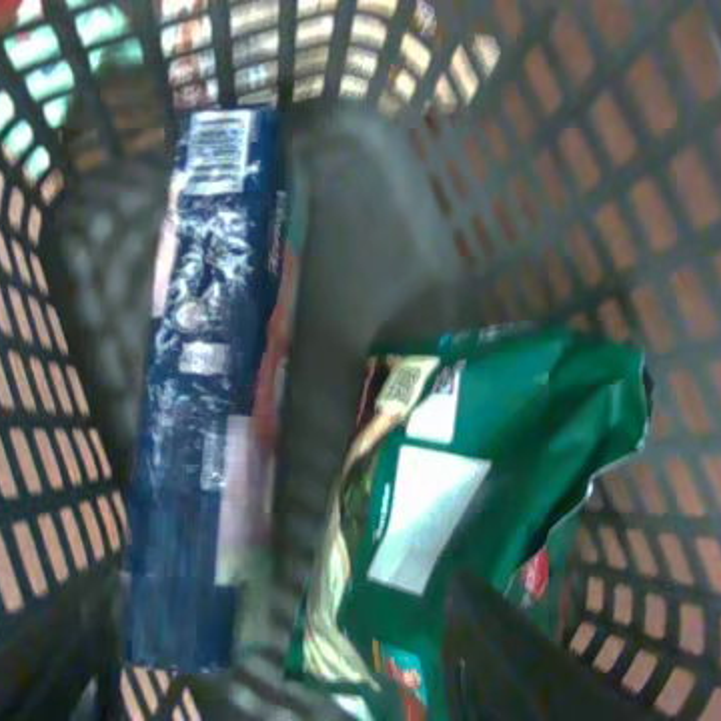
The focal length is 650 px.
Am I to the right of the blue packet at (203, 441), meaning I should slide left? Yes
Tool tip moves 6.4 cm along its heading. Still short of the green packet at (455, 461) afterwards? Yes
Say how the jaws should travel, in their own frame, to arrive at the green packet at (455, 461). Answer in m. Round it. 0.07 m right, 0.08 m down and 0.16 m forward
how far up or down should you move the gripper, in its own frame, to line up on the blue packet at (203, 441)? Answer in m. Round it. 0.08 m down
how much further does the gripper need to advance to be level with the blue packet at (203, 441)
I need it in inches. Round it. Approximately 7 in
